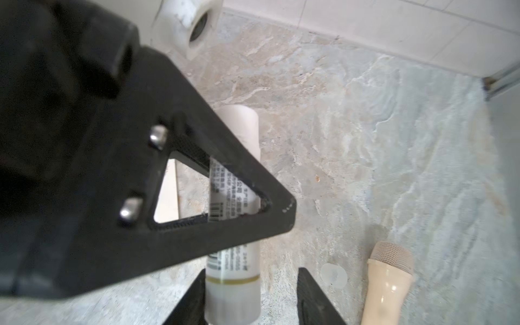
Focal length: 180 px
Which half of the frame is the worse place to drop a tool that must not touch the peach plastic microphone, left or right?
right
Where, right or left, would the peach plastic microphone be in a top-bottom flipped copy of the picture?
right
